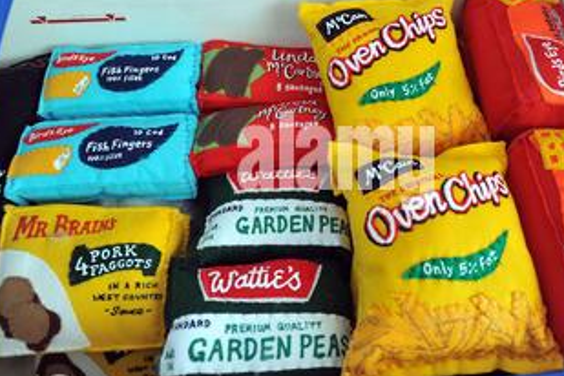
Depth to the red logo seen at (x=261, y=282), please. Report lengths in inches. The depth is 35.6 in.
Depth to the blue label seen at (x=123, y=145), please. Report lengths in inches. The depth is 39.4 in.
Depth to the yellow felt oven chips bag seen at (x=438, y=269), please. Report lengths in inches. The depth is 33.3 in.
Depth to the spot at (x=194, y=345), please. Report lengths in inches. The depth is 33.9 in.
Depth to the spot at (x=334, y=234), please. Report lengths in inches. The depth is 37.6 in.
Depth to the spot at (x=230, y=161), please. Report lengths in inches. The depth is 39.4 in.
